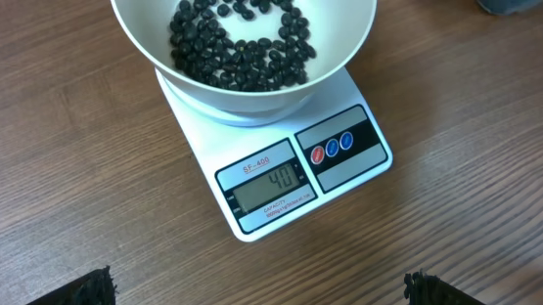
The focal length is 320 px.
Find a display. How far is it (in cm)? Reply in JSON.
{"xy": [278, 181], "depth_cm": 25.5}
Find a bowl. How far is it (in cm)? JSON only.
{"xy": [340, 19], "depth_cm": 23.5}
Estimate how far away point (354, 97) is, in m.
0.274
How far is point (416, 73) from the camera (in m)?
0.314
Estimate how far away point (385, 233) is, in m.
0.275
